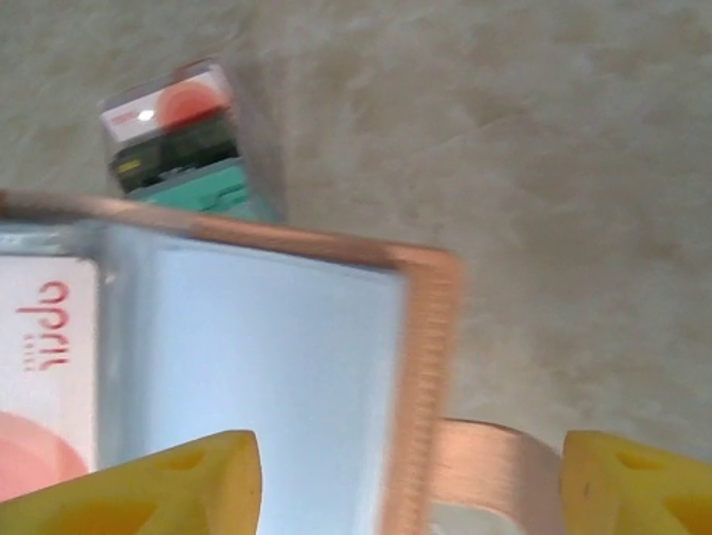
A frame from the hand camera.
How far away does the spot at pixel x=8, y=414 sit from the point where this was shot? -> 5.3 inches
So how far away from us is the spot at pixel x=273, y=269 in this picture? -> 5.1 inches
Taking depth into account, what's the distance between the spot at pixel x=201, y=200 and the spot at pixel x=68, y=267? -> 10.9 inches
If you measured from the camera, would the spot at pixel x=111, y=49 or the spot at pixel x=68, y=267 be closer? -> the spot at pixel x=68, y=267
